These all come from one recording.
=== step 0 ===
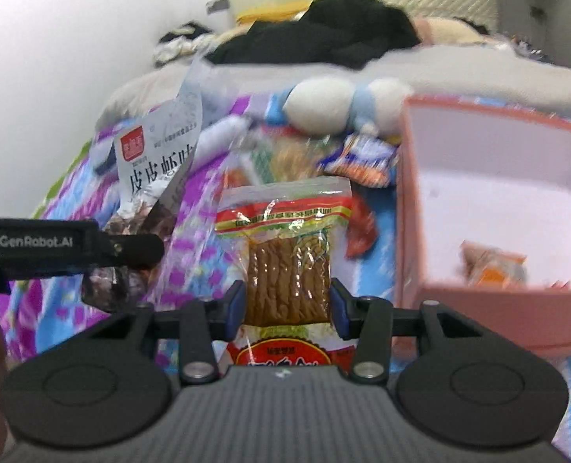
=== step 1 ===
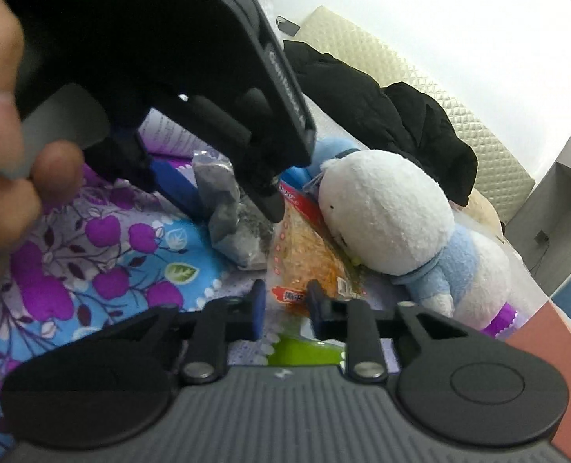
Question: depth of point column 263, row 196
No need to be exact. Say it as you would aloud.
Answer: Six inches

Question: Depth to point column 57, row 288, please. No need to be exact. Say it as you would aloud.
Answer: Four inches

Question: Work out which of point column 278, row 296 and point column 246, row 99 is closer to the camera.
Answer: Point column 246, row 99

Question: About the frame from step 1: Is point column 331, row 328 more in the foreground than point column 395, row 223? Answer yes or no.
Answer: Yes

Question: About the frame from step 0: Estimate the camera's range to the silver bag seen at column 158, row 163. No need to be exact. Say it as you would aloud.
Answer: Eight inches

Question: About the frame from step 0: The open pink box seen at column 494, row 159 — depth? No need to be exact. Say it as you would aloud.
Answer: Fourteen inches

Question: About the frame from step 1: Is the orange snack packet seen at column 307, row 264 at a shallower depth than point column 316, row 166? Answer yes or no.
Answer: Yes

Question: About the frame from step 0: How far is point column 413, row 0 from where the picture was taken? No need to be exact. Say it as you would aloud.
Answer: Forty-nine inches

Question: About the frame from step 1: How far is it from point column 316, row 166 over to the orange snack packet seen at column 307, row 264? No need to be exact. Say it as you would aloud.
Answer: Six inches

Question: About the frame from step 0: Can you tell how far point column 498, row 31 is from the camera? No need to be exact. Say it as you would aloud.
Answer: Forty-seven inches

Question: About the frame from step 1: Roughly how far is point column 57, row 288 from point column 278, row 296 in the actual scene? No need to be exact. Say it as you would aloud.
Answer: Five inches

